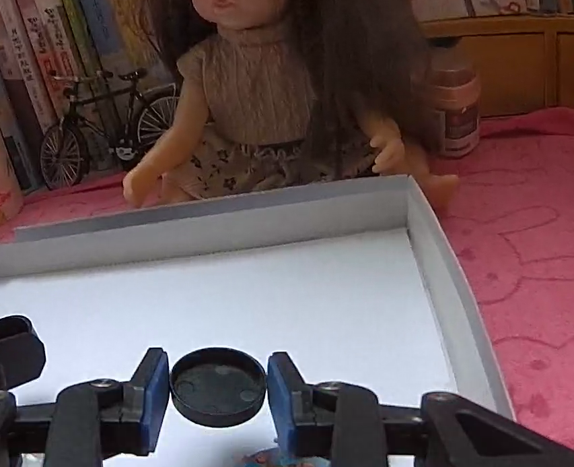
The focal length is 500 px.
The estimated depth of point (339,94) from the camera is 309 millimeters.
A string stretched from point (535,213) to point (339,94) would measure 145 millimeters.
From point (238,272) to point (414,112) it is 161 millimeters.
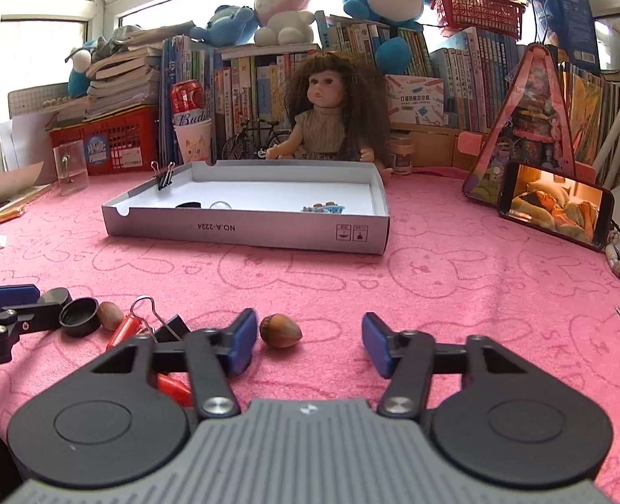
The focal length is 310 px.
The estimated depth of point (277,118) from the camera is 613 millimeters.
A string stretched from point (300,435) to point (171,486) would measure 25 millimeters.
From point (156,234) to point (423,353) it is 286 millimeters.
